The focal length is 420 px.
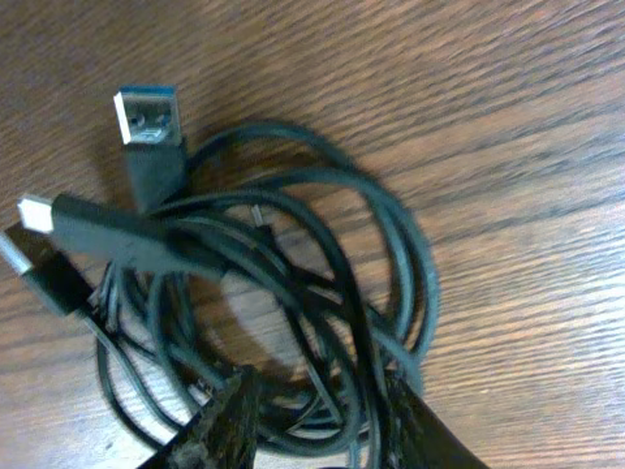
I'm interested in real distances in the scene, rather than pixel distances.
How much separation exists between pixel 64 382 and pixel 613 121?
202mm

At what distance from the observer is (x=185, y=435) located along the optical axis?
6.4 cm

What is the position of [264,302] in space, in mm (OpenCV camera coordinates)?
(-15, 21, 131)

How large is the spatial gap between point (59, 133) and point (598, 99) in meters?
0.148

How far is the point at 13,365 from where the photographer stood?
17.5cm

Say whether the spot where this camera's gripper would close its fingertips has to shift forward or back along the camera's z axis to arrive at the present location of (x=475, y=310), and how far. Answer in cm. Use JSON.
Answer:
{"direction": "forward", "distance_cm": 1.9}

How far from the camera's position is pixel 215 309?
0.137m

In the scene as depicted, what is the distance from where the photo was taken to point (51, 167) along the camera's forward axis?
0.138m

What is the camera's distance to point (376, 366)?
0.321 ft

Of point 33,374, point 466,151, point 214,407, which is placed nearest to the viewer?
point 214,407

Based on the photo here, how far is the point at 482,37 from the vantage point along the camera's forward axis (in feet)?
0.306

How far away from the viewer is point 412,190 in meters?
0.108

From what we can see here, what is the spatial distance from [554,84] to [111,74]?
11.6cm

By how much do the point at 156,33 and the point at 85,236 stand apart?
0.204 feet

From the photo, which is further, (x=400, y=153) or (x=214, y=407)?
(x=400, y=153)

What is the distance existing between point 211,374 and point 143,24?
104 mm

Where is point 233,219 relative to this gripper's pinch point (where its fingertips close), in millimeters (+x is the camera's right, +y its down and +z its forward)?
(-21, -38, 9)

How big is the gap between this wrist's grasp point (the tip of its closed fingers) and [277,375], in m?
0.045

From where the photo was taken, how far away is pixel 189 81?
0.380ft

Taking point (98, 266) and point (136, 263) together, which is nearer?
point (136, 263)

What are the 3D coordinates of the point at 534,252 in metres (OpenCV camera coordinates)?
(0.056, 0.004, 0.104)

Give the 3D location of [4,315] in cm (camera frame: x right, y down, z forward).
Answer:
(-12.1, 3.2, 16.7)

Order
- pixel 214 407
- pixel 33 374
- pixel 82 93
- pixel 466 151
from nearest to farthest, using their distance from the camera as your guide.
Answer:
pixel 214 407
pixel 466 151
pixel 82 93
pixel 33 374

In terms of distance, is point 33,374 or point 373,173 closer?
point 373,173

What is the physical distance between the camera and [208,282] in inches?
5.26

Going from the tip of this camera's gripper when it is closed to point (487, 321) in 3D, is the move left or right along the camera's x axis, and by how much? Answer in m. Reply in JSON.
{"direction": "right", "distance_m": 0.046}

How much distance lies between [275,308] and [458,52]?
8.6cm
